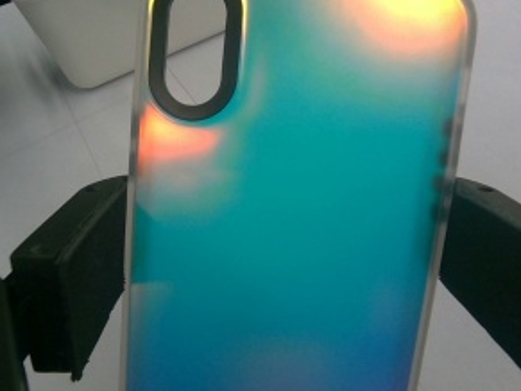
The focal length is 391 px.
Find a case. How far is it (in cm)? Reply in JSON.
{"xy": [296, 198], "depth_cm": 7.7}
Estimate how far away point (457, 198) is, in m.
0.078
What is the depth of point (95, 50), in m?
0.313
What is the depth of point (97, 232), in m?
0.067
